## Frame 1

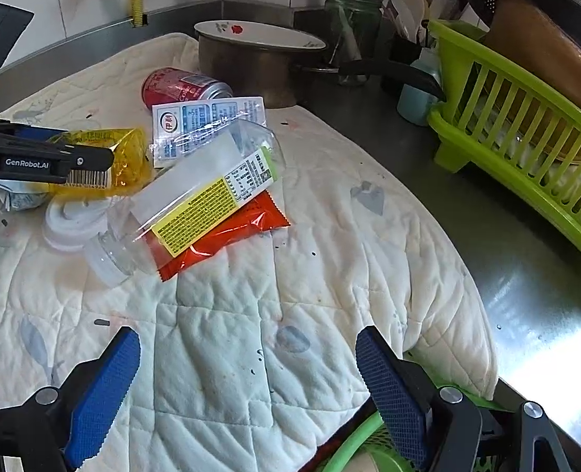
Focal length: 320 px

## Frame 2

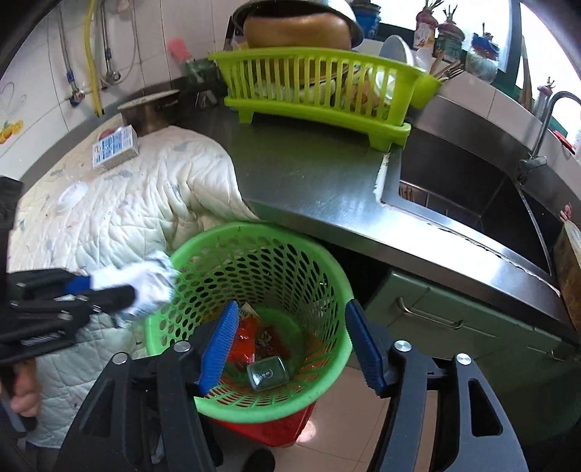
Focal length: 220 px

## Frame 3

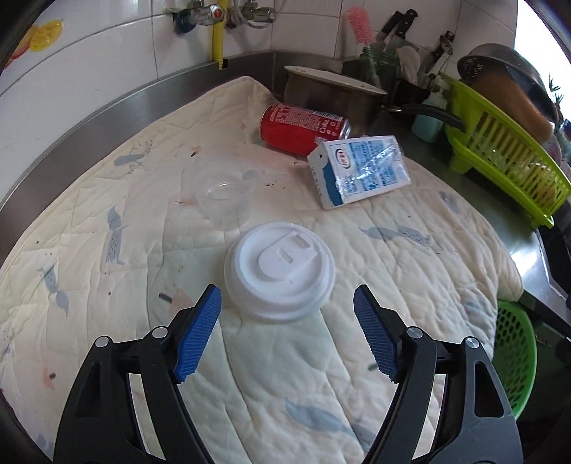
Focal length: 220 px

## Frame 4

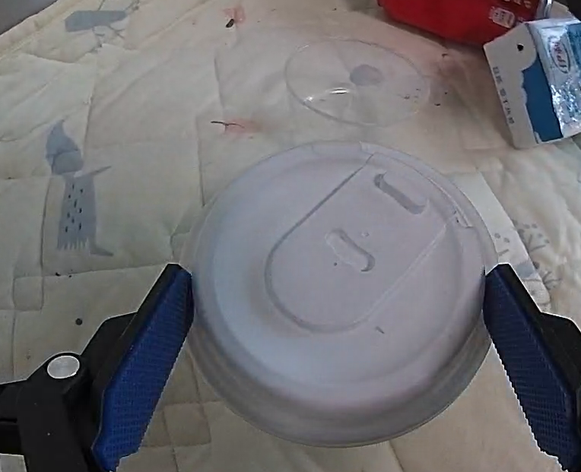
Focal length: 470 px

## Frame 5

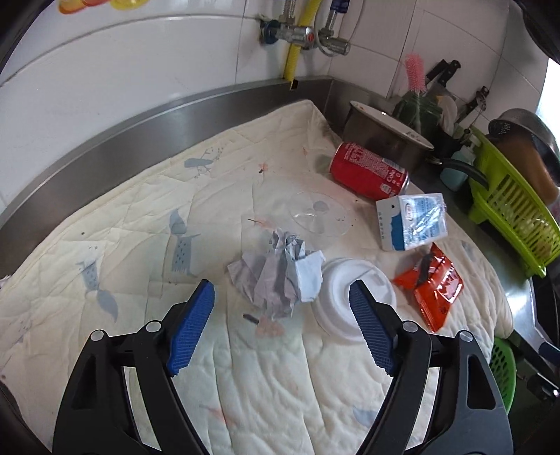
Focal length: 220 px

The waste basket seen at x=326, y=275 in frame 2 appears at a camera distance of 11.6 in.
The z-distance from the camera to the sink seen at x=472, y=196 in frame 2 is 20.1 in.
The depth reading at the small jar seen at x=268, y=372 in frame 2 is 10.8 in.
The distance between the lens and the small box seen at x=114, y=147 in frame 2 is 12.5 in.
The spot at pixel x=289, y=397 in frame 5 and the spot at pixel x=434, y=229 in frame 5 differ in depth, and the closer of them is the spot at pixel x=289, y=397 in frame 5.
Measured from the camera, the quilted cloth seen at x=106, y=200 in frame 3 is 8.0 in away.
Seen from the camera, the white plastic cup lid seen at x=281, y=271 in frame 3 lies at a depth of 6.5 in.
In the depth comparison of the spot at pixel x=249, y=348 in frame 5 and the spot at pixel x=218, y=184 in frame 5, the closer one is the spot at pixel x=249, y=348 in frame 5.
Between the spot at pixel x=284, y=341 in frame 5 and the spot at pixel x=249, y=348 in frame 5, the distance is 1.2 in.
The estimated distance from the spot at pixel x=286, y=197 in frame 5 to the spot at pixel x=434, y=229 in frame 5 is 8.1 in.
